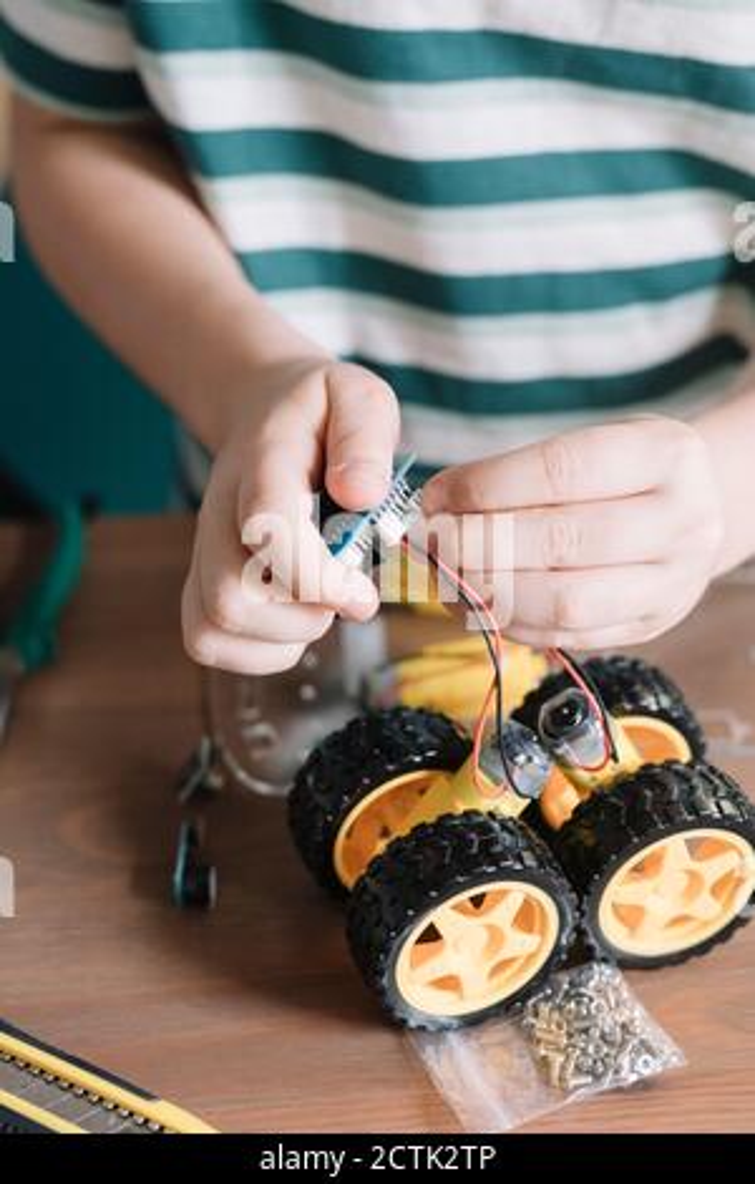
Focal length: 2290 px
From this photo, how wide is the small electric motor at pixel x=517, y=762? Roughly is fine. Tell me briefly.
Somewhere near 19mm.
distance from camera to the small electric motor at pixel x=517, y=762? Roughly is fine. Tell me briefly.
721mm or so.
